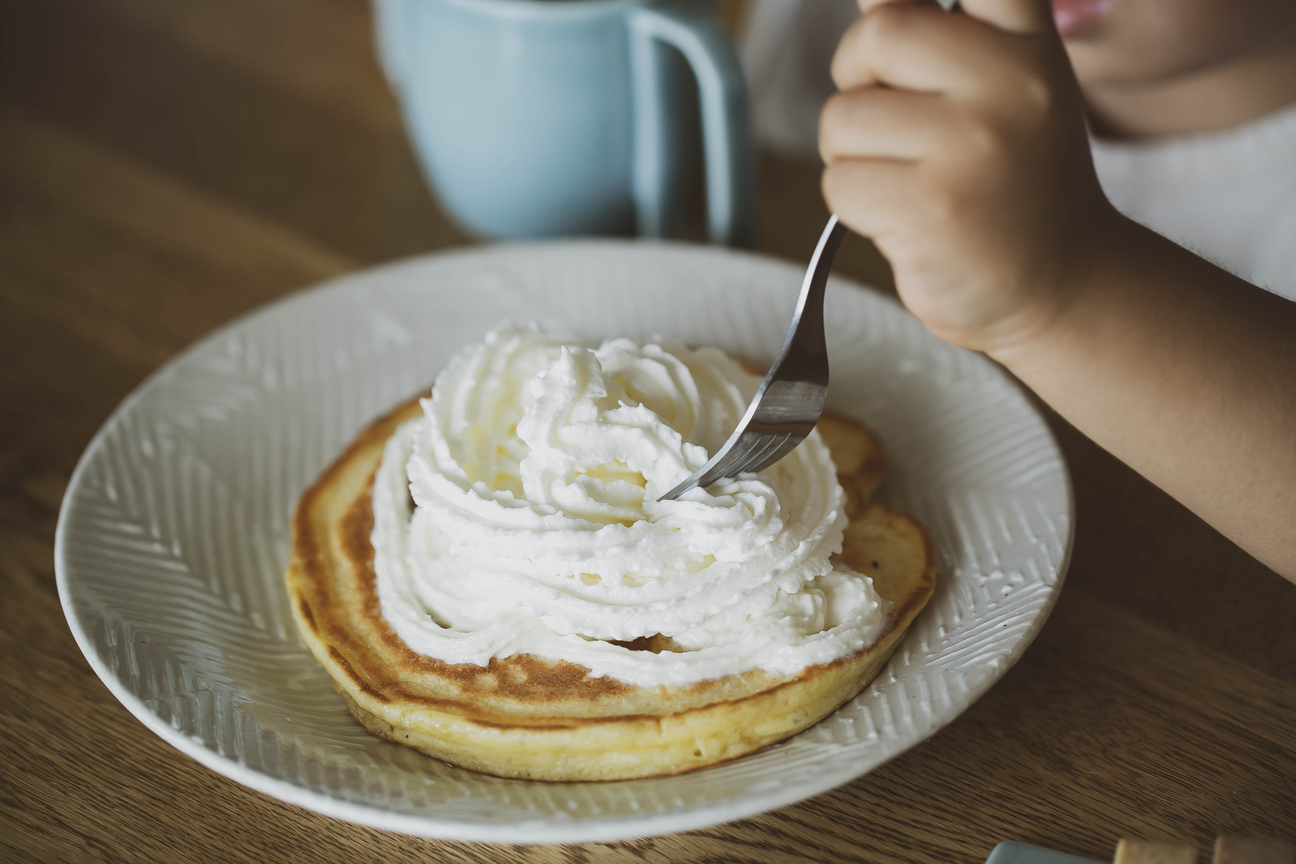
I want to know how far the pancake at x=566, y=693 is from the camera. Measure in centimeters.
about 28.4 centimeters
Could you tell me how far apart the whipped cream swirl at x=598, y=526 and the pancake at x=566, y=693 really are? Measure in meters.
about 0.035 meters
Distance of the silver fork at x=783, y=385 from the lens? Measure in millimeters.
about 296 millimeters
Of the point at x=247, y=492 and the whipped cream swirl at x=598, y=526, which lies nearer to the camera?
the whipped cream swirl at x=598, y=526
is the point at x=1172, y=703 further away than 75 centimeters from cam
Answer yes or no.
no
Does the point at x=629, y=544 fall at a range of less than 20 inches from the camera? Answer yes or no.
yes
